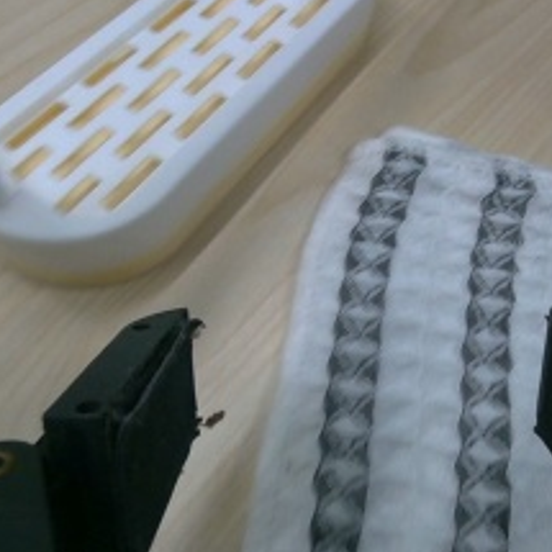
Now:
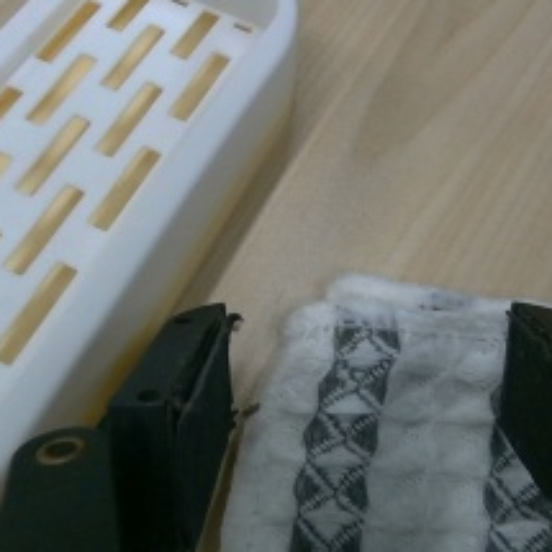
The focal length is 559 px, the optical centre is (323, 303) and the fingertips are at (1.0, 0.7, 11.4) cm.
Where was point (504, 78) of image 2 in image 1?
[515, 38]
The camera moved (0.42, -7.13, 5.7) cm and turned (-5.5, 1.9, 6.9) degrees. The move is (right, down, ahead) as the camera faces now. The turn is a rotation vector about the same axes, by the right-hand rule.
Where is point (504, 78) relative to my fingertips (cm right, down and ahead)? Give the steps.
Match in image 1: (515, 38)
Lens distortion: small
Without the rotation = (515, 38) rotated by (5.5, -1.9, -6.9) degrees = (466, -49)
Shift in y = -49 - 78 = -127 px
Pixels from centre = -49 - 303 = -352 px
Depth = (focal length * move down - pixels from centre * move ahead) / shift = (559 * (-7.13) - (-352) * 5.7) / (-127) = (-3985.67 - (-2006.4)) / (-127) = -1979.27 / (-127) = 15.6 cm
Right of the camera = (x - centre x) * depth / focal length = (504 - 323) * 15.6 / 559 = 5.1 cm
Down from the camera = (y - centre y) * depth / focal length = (78 - 303) * 15.6 / 559 = -6.3 cm
Offset = (right, down, depth) - fingertips = (5.1, -6.3, 15.6) - (1.0, 0.7, 11.4) = (4.1, -7.0, 4.2) cm
Would closing now pinch that exact spot? no
